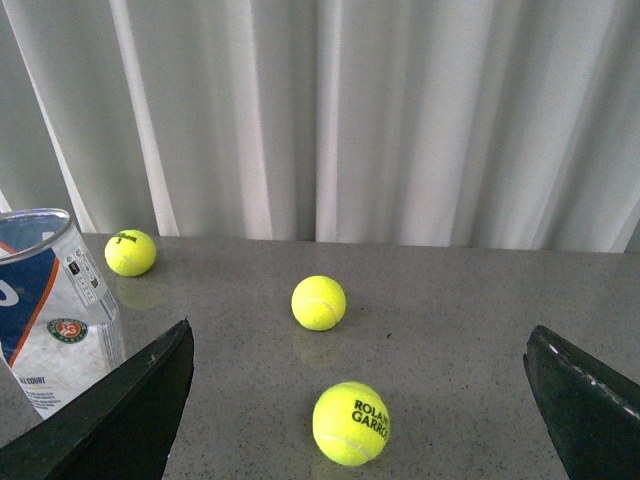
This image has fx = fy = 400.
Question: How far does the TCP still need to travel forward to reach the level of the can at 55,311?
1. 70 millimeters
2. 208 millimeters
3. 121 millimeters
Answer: 3

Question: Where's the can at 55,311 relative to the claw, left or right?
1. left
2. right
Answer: 1

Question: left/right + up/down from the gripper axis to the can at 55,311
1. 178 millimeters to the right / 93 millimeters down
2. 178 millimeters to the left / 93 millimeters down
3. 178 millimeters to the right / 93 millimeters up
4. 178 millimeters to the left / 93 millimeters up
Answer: 2

